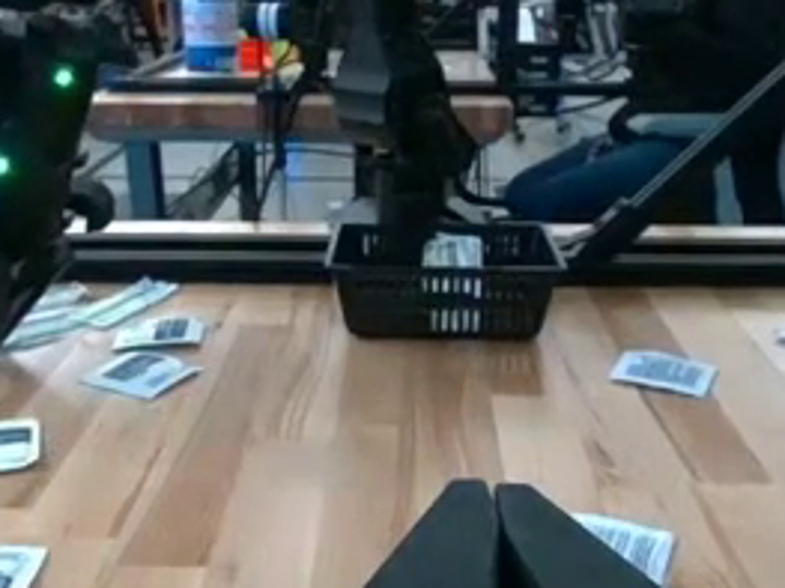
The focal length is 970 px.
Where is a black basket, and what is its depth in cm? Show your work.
Pixel: (404, 302)
Opposite edges: (335, 282), (556, 282)
Size in the image = 556 − 335 = 221 px
Real size ≈ 14.4 cm
Depth = focal length × real size ÷ size in the image = 970 × 14.4 ÷ 221 = 63.2 cm
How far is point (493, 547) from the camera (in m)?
0.087
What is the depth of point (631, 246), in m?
0.791
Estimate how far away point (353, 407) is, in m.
0.552
